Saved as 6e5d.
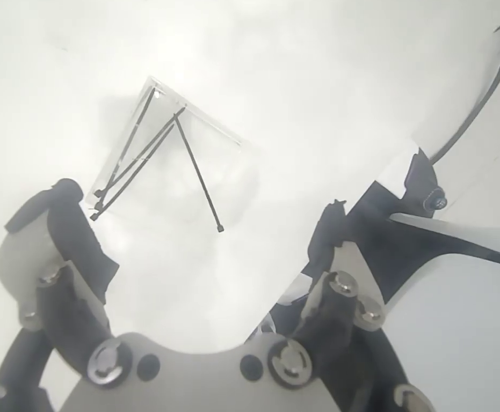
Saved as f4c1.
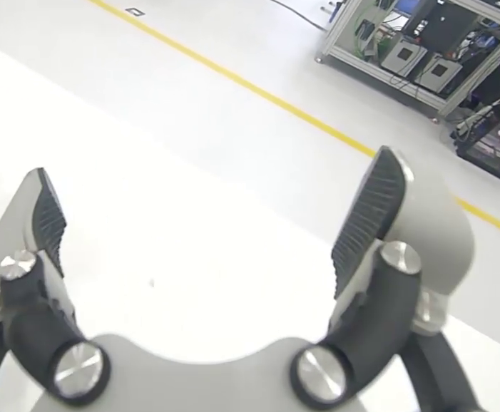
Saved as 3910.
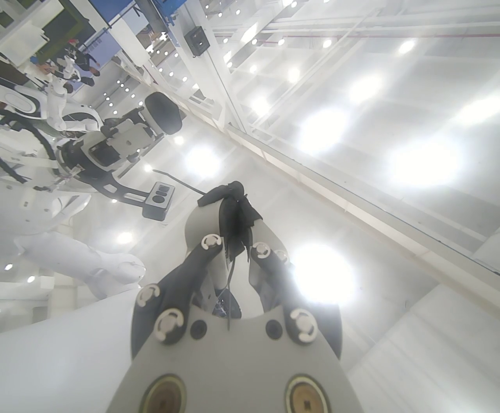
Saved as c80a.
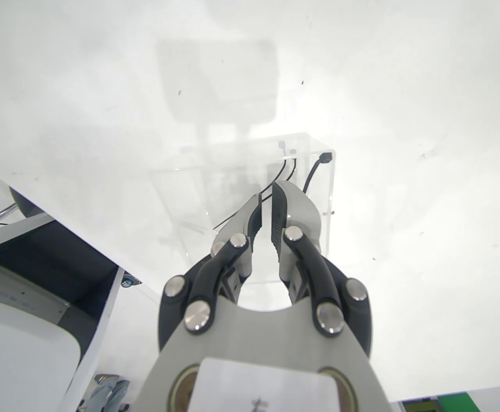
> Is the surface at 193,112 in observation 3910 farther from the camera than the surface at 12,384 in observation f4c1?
yes
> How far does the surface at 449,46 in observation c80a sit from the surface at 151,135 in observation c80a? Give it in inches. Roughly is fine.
roughly 7 inches
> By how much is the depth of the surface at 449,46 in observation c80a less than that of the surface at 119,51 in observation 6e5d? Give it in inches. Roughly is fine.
2 inches
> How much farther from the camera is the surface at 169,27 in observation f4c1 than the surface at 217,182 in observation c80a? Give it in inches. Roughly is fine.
83 inches
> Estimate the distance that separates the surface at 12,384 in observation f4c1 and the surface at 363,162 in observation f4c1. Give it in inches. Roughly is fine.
roughly 83 inches
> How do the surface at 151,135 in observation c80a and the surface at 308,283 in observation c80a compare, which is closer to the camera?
the surface at 308,283 in observation c80a
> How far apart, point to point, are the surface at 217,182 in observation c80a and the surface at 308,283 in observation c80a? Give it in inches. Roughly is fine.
roughly 4 inches
